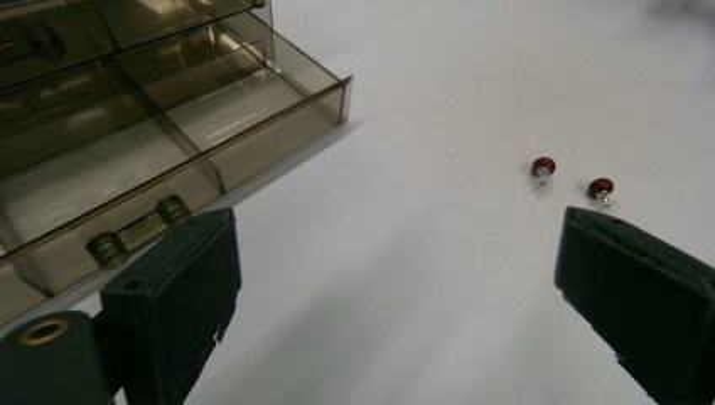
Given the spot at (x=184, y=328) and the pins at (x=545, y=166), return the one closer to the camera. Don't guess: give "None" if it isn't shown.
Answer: spot at (x=184, y=328)
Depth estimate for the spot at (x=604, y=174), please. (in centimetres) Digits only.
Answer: 20
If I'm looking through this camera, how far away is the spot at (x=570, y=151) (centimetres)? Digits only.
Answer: 21
